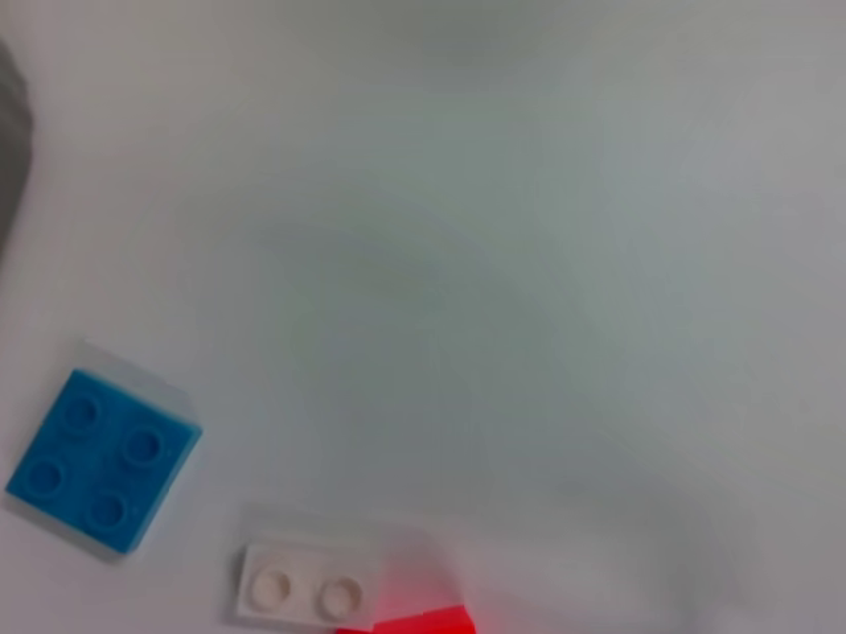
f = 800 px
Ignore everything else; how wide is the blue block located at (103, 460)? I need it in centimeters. 3.1 cm
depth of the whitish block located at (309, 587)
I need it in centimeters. 18.2 cm
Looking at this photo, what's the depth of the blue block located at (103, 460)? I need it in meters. 0.182 m
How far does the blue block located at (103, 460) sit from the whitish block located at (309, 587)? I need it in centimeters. 5.4 cm
